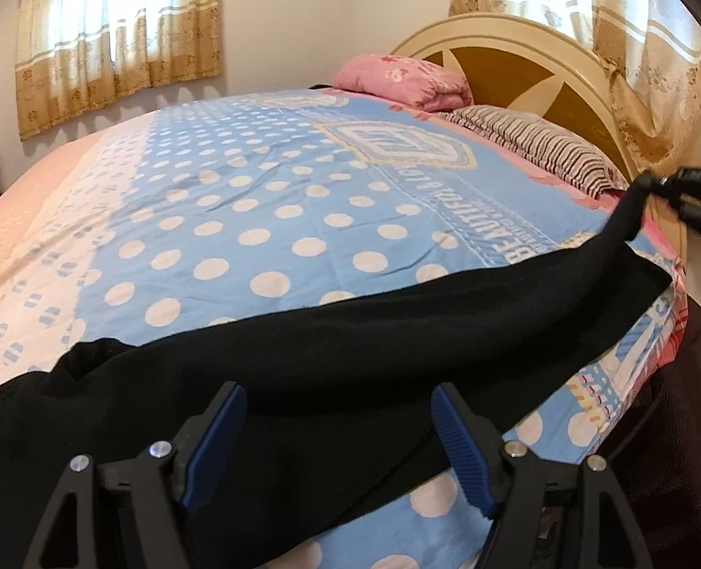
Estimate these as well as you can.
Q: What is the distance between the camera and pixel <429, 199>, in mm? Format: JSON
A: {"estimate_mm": 379}
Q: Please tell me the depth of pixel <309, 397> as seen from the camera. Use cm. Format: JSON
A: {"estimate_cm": 14.9}
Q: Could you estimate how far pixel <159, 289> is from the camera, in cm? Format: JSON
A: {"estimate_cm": 22.1}
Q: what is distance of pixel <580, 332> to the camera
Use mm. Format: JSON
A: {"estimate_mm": 217}
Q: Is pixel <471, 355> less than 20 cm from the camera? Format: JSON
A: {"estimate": true}
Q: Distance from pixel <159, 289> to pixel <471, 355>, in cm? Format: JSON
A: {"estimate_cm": 24.0}
